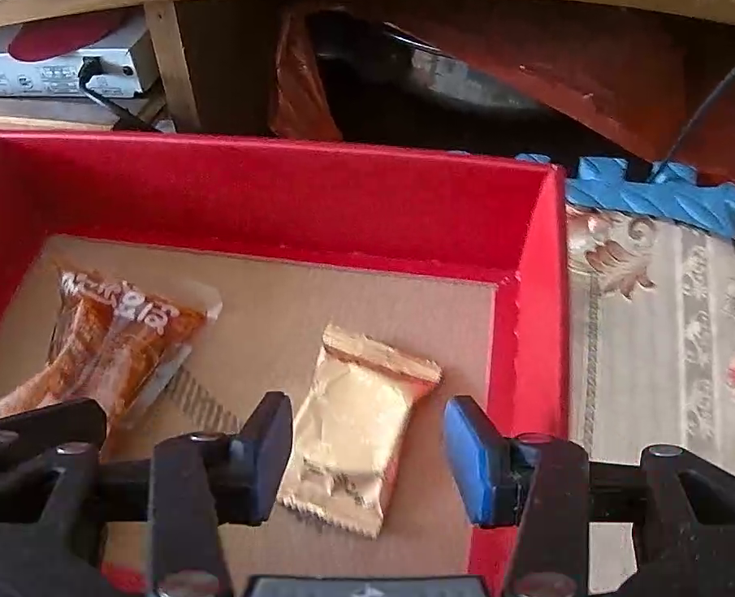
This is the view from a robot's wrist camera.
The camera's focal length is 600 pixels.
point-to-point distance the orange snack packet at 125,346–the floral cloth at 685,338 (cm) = 24.7
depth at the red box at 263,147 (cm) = 24.2
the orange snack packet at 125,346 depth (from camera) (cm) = 24.2
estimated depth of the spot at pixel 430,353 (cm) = 25.7
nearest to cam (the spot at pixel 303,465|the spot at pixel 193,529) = spot at pixel 193,529
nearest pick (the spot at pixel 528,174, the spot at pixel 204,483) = spot at pixel 204,483
